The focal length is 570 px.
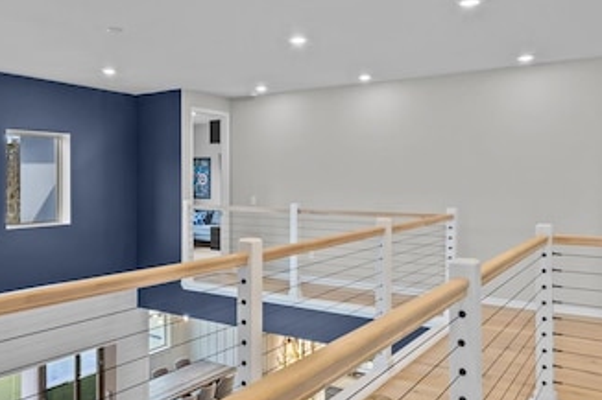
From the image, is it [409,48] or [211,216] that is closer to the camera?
[409,48]

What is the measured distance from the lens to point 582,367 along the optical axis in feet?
12.7

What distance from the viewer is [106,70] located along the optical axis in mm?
5587

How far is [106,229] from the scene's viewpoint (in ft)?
22.2

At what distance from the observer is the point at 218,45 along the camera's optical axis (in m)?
4.70

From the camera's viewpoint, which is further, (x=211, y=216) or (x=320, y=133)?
(x=211, y=216)

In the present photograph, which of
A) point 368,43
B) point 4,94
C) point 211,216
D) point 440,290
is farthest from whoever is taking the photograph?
point 211,216

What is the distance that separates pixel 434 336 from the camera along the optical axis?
420cm

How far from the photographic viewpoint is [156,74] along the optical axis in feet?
19.0

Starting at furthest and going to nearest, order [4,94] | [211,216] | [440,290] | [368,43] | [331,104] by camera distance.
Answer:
[211,216] → [331,104] → [4,94] → [368,43] → [440,290]

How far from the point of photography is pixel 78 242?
6.40m

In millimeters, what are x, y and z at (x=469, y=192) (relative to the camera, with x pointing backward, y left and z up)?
(-5853, -1676, 78)

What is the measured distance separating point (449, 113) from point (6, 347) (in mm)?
4888

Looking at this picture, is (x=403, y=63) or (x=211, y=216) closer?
(x=403, y=63)

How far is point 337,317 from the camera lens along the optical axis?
16.4 ft

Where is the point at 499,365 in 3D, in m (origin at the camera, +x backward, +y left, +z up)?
(-3.83, -1.28, -1.08)

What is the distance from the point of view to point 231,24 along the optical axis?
13.5 ft

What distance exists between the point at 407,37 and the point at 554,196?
216cm

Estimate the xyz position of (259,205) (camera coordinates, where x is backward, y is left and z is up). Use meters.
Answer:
(-7.17, 0.55, -0.07)

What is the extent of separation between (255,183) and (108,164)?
1847 mm

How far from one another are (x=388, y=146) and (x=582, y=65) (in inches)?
76.9

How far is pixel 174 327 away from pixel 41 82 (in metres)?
4.11

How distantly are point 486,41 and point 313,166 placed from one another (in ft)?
8.69
